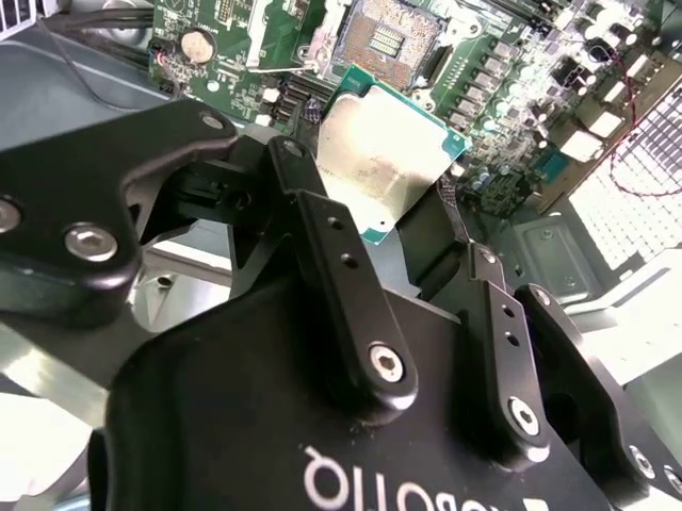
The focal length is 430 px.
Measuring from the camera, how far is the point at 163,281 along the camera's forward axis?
42.5 cm

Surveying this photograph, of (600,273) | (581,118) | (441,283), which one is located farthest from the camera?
(581,118)

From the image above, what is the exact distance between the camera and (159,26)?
0.886ft

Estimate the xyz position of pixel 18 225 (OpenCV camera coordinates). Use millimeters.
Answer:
(-45, -4, 59)

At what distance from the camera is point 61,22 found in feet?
0.887

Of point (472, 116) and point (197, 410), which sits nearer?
point (197, 410)

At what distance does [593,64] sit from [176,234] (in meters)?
0.291

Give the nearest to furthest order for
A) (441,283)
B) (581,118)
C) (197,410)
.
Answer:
(197,410) → (441,283) → (581,118)

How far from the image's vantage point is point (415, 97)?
0.951 ft

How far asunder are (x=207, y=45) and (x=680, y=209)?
11.74 inches

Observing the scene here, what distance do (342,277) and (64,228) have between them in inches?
1.79

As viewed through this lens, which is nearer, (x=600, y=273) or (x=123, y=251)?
(x=123, y=251)

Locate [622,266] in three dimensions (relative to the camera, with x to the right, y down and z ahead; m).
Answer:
(0.167, 0.008, 0.246)

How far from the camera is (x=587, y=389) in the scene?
0.341 feet

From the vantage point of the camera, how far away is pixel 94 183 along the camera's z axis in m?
0.072

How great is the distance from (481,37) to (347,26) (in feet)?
0.280

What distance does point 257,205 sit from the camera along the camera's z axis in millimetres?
115

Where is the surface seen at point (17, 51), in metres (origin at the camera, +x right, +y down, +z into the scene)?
(-0.205, -0.130, 0.267)

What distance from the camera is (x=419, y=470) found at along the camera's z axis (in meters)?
0.064

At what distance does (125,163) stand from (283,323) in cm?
4.3

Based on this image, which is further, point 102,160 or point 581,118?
point 581,118

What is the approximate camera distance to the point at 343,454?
6.0cm
